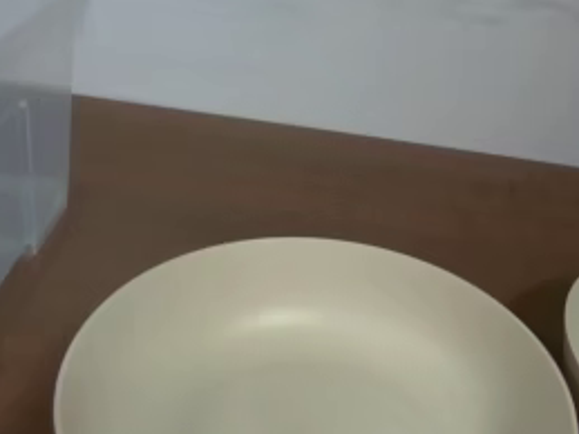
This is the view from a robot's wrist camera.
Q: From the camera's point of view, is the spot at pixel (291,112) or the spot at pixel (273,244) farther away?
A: The spot at pixel (291,112), I'd say.
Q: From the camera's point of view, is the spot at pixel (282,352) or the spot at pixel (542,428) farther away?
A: The spot at pixel (282,352), I'd say.
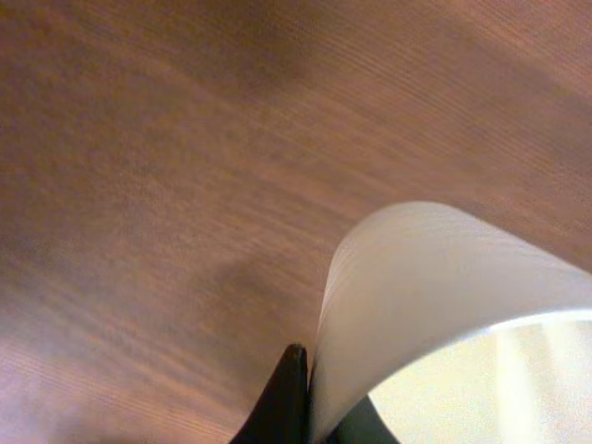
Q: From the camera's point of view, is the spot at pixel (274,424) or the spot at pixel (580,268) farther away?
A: The spot at pixel (580,268), I'd say.
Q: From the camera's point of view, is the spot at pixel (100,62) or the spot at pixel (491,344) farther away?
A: The spot at pixel (100,62), I'd say.
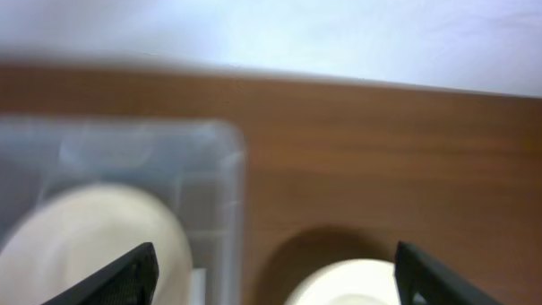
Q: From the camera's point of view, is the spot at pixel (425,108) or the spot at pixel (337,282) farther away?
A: The spot at pixel (425,108), I'd say.
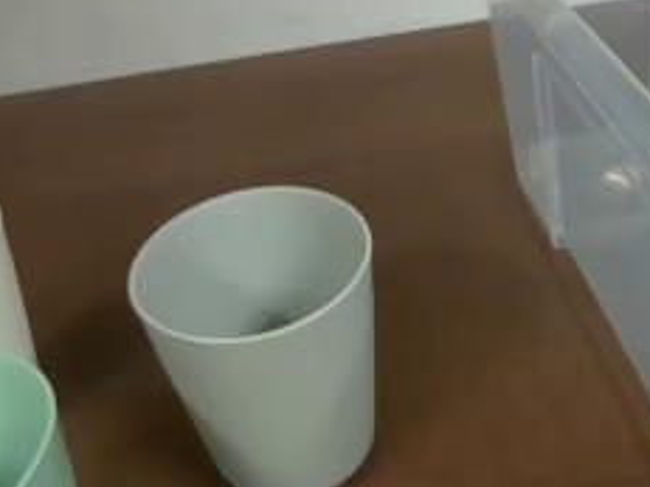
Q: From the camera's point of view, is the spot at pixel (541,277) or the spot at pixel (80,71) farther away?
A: The spot at pixel (80,71), I'd say.
